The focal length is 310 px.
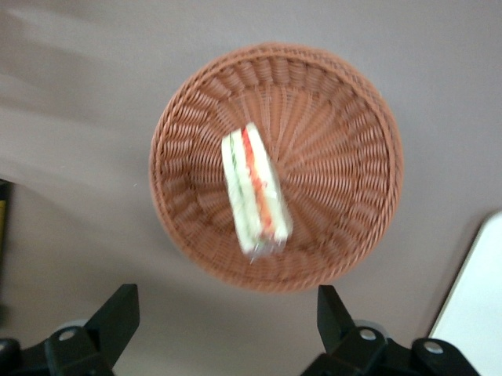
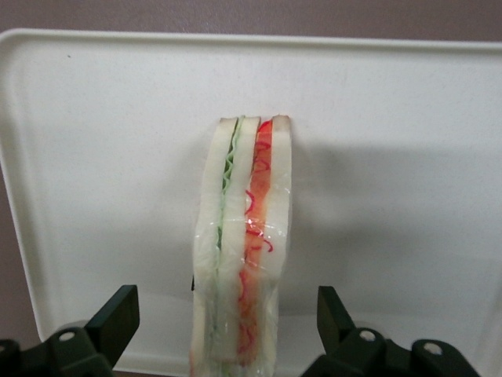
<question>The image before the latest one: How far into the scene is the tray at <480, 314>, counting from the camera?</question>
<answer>43.3 centimeters</answer>
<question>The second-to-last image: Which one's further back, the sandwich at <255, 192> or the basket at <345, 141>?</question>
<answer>The basket</answer>
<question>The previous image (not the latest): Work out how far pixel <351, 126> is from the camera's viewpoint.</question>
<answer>36.9 centimeters</answer>
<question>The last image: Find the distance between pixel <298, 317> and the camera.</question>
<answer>24.5 centimeters</answer>
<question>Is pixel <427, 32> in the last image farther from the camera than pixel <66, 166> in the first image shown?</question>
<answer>No</answer>
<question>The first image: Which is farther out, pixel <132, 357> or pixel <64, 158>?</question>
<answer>Pixel <132, 357></answer>
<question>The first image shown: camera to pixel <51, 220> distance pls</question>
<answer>43.8 centimeters</answer>
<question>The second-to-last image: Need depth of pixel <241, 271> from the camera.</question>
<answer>39.4 centimeters</answer>
